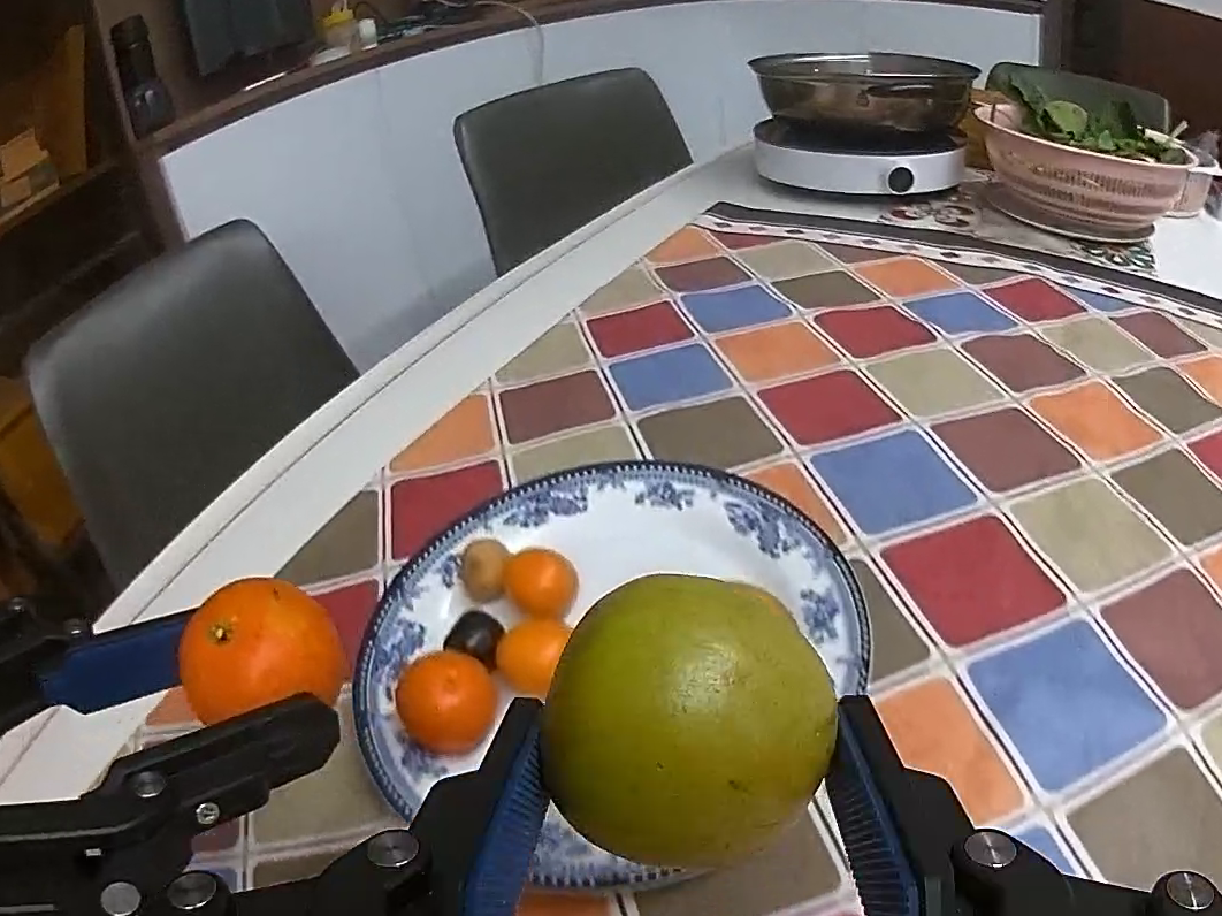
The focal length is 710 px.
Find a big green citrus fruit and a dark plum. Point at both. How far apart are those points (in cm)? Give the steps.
Big green citrus fruit: at (690, 719), depth ≈ 9.5 cm
Dark plum: at (473, 636), depth ≈ 27.8 cm
Gap across the image ≈ 9.0 cm
Depth gap = 27.8 - 9.5 = 18.3 cm
Distance = √(gap across the image² + depth gap²) = √(9.0² + 18.3²) = 20.4 cm
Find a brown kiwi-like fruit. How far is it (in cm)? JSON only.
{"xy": [486, 570], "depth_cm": 30.8}
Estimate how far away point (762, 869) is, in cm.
22.0
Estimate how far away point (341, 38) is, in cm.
104.9
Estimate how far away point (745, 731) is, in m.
0.096
